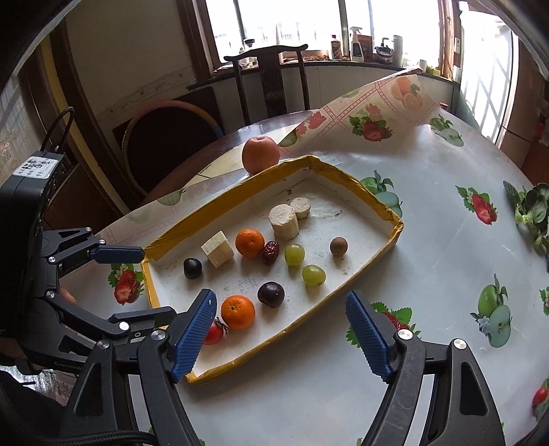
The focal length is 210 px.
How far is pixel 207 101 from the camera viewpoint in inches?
40.14

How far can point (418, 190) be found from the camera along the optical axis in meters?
0.271

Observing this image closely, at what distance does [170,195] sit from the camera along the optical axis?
32.2 centimetres

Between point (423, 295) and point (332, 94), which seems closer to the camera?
point (423, 295)

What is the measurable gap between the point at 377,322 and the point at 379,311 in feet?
0.481

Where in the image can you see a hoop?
(165, 104)

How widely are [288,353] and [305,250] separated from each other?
0.127 metres

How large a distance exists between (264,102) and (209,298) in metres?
1.249

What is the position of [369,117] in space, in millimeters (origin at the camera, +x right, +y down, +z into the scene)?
(186, -245, 359)

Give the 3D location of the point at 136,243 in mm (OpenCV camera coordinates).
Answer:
(-243, 12, 299)

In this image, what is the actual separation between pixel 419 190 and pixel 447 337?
0.712 feet

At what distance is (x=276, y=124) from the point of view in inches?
23.49

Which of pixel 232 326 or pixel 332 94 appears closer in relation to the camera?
pixel 232 326

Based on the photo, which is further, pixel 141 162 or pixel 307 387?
pixel 141 162

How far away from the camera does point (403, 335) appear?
0.228 feet

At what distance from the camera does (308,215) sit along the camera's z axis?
0.969 ft

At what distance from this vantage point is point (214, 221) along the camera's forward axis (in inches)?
11.43

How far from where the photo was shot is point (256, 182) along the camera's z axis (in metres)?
0.296
